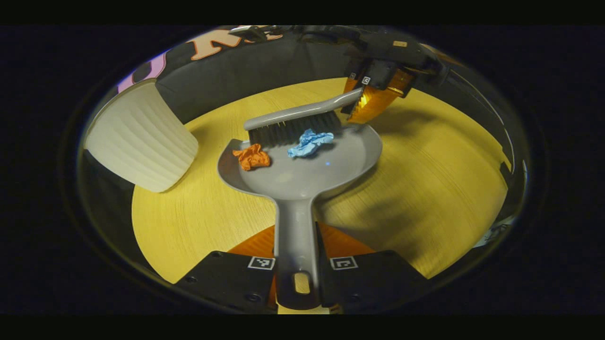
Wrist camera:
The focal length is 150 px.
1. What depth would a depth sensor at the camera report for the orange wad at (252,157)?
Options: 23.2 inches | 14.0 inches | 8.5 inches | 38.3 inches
8.5 inches
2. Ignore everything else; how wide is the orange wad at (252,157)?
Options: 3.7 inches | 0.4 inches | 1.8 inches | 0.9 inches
1.8 inches
